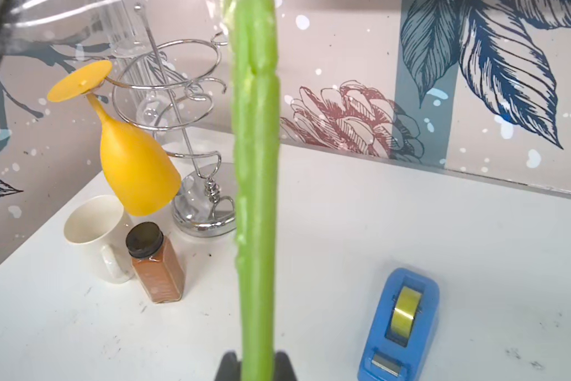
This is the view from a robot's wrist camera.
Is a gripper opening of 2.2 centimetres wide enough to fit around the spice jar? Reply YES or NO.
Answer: NO
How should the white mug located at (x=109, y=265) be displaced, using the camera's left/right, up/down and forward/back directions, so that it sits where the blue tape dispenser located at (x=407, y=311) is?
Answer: right 33.2 centimetres / down 2.1 centimetres / back 8.1 centimetres
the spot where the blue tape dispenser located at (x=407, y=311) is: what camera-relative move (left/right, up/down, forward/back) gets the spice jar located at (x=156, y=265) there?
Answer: right 27.2 centimetres / down 2.4 centimetres / back 7.2 centimetres
